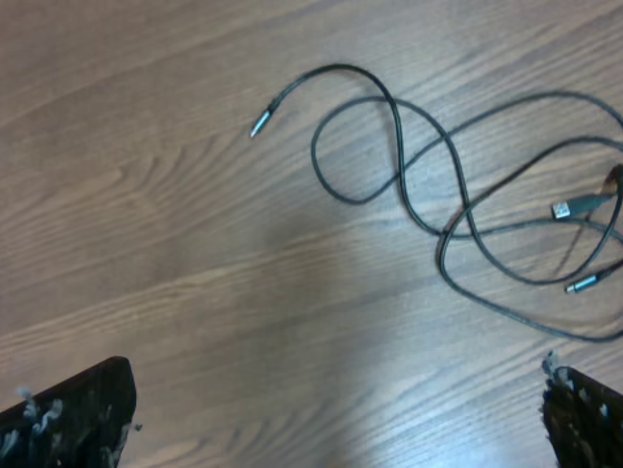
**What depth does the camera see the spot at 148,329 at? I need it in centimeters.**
Roughly 44.0 centimeters.

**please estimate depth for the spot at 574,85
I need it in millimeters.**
I'd say 376 millimeters.

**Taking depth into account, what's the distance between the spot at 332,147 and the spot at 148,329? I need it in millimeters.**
It comes to 260 millimeters.

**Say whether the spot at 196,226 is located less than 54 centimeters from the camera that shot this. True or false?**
true

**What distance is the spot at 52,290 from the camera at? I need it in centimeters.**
Roughly 45.1 centimeters from the viewpoint.

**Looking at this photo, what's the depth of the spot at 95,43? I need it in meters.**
Close to 0.434 meters.

